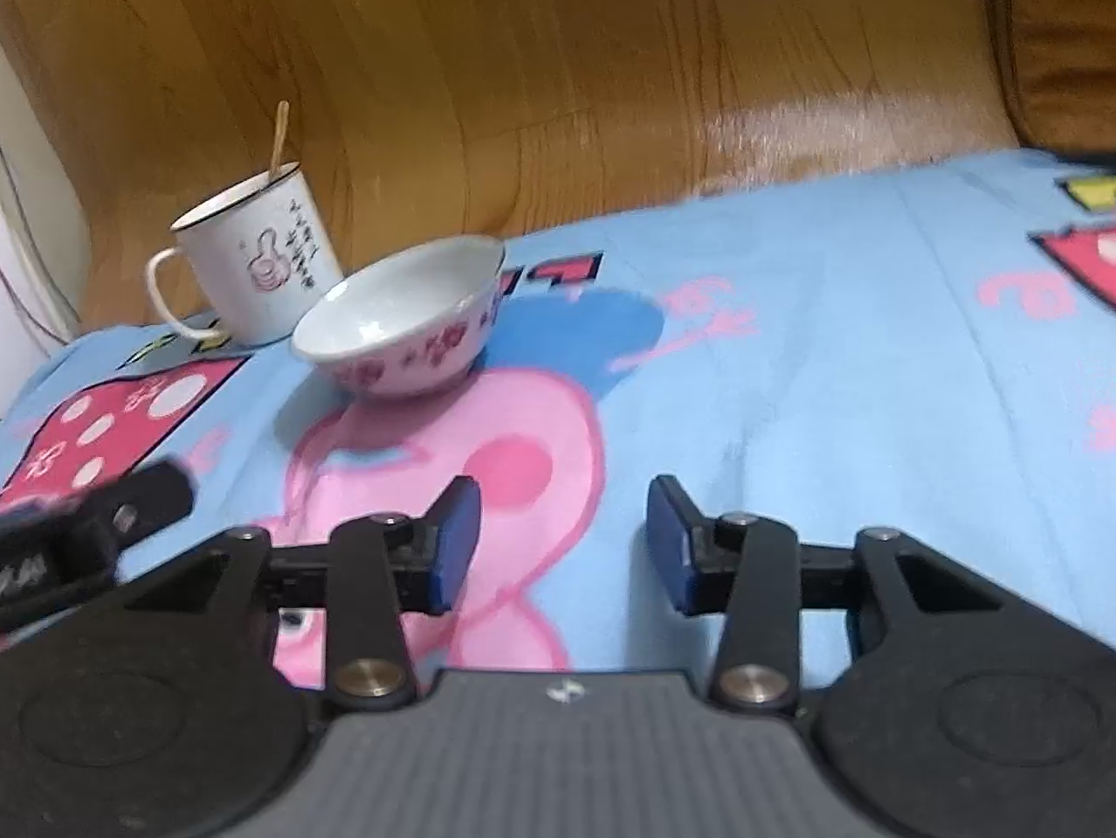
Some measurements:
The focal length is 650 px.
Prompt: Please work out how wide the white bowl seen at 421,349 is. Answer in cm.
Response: That'd be about 7.2 cm.

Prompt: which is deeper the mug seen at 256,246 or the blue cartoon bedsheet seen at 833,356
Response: The mug is further away.

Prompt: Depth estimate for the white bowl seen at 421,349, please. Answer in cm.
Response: It's roughly 22.1 cm from the lens.

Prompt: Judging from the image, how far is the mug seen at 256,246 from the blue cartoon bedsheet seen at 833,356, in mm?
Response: Roughly 298 mm in a straight line.

